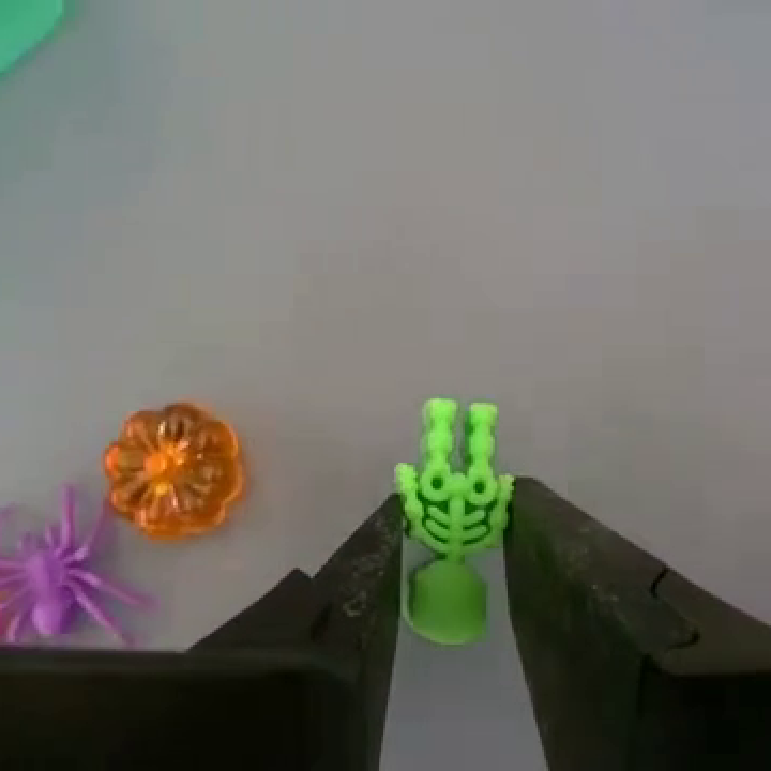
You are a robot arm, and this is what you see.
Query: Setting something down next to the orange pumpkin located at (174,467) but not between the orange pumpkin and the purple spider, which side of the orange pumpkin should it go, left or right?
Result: right
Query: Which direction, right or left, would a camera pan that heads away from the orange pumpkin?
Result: right
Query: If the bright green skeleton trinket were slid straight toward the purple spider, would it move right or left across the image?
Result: left
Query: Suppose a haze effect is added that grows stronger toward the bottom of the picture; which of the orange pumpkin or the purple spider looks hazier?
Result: the purple spider
